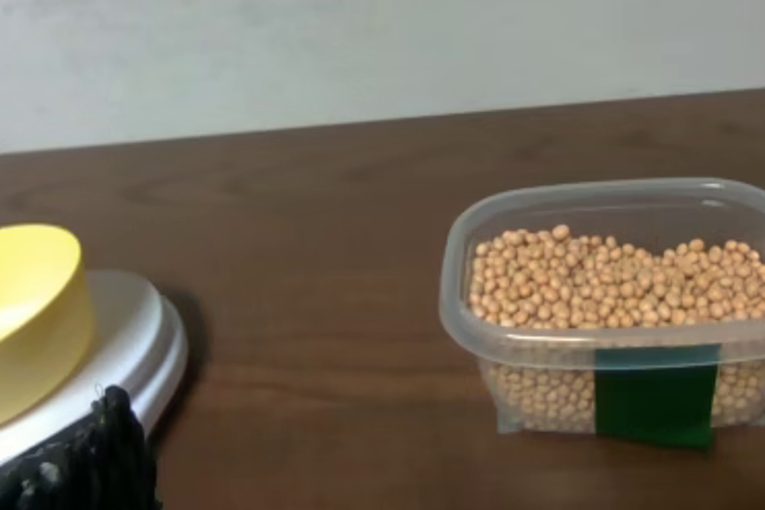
If the image were mistakenly rotated a full 360 degrees, which side of centre would the green tape strip land on, right or left? right
If I pad the canvas so the green tape strip ends up centred, which side needs the extra padding, right or left? right
